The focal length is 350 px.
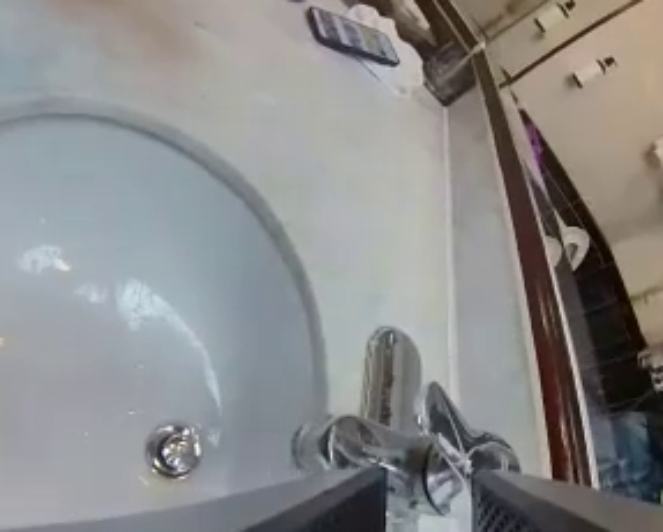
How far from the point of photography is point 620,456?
54.9cm

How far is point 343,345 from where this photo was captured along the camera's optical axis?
0.945 feet

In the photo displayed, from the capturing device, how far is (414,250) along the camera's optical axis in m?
0.414

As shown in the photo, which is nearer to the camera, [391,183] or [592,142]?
[391,183]

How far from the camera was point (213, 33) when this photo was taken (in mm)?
354

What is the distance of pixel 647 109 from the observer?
0.928 m

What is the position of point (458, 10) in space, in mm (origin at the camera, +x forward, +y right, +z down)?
(843, 320, -750)

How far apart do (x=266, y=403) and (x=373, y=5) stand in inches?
33.88

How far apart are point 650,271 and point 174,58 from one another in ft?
6.325

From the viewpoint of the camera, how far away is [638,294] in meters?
1.250

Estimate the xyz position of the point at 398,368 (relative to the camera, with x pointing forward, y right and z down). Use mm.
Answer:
(304, 58, 94)

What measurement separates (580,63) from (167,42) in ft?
4.287

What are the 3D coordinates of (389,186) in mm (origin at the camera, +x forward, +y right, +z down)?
(444, 72, -104)

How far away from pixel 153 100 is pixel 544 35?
1297 mm

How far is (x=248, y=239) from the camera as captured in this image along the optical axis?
301 mm

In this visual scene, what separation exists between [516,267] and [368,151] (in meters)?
0.240

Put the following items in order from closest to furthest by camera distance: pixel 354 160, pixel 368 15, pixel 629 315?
pixel 354 160, pixel 368 15, pixel 629 315

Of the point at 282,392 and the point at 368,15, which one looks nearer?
the point at 282,392

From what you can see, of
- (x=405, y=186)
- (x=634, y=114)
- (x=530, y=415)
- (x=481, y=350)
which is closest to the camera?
(x=530, y=415)

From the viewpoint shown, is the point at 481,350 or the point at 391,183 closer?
the point at 481,350

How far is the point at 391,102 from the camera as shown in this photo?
1.854 feet

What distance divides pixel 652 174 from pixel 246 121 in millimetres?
1680

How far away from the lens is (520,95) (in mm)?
1125
